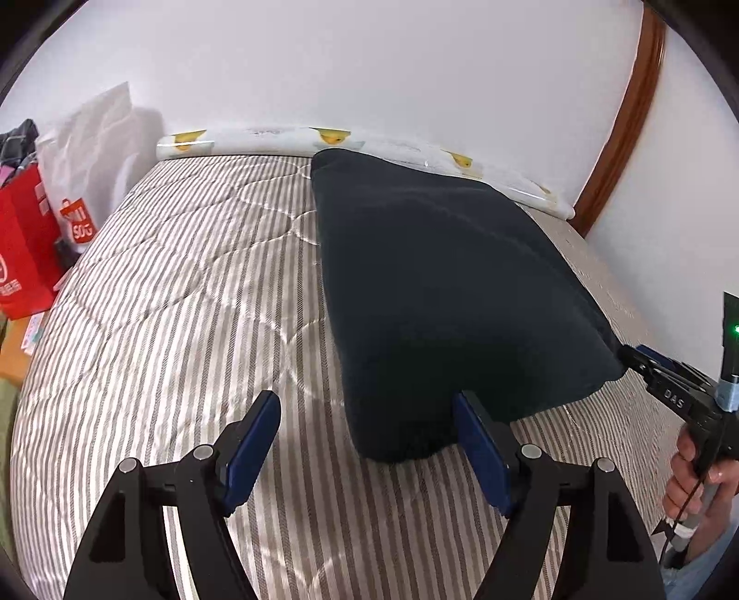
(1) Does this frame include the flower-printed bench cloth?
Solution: No.
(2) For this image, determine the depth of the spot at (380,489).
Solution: About 13.8 centimeters.
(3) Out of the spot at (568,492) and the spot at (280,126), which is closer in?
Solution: The spot at (568,492).
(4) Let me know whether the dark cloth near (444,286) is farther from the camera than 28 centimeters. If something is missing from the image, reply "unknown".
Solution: No.
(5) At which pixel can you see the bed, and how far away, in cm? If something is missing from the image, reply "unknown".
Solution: (162,323), 17.0 centimeters
